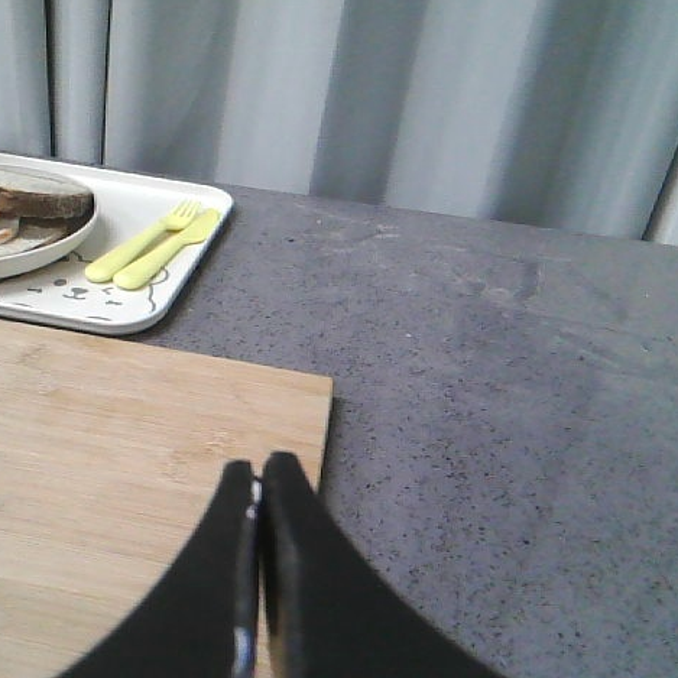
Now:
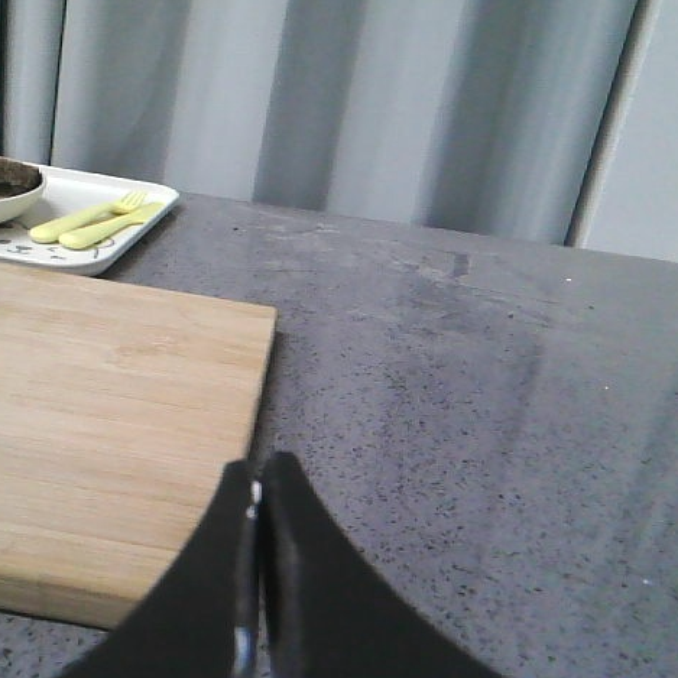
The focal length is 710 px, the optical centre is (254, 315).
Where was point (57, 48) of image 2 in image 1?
[104, 40]
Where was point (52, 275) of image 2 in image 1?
[108, 344]
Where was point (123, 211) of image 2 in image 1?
[177, 228]
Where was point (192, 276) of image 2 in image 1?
[247, 318]
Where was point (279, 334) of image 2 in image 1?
[335, 402]
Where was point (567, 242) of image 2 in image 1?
[648, 234]
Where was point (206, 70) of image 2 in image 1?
[259, 56]
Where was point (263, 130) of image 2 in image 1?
[320, 121]
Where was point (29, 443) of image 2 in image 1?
[89, 602]
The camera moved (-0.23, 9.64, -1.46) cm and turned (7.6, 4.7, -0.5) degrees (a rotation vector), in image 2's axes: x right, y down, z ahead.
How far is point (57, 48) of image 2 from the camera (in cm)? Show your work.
In image 1: (104, 40)
Lens distortion: small
Without the rotation = (104, 40) rotated by (-7.6, -4.7, 0.5) degrees = (51, 138)
Parallax in y = 138 - 48 = 90 px
Pixels from centre = 138 - 315 = -177 px
Depth = (focal length × move down - pixels from centre × move ahead) / parallax = (710 × 9.64 - (-177) × (-1.46)) / 90 = (6844.4 - 258.42) / 90 = 6585.98 / 90 = 73.2 cm
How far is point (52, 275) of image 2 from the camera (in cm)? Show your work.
In image 1: (108, 344)
Lens distortion: small
Without the rotation = (108, 344) rotated by (-7.6, -4.7, 0.5) degrees = (43, 439)
Parallax in y = 439 - 275 = 164 px
Pixels from centre = 439 - 315 = 124 px
Depth = (focal length × move down - pixels from centre × move ahead) / parallax = (710 × 9.64 - 124 × (-1.46)) / 164 = (6844.4 - (-181.04)) / 164 = 7025.44 / 164 = 42.8 cm
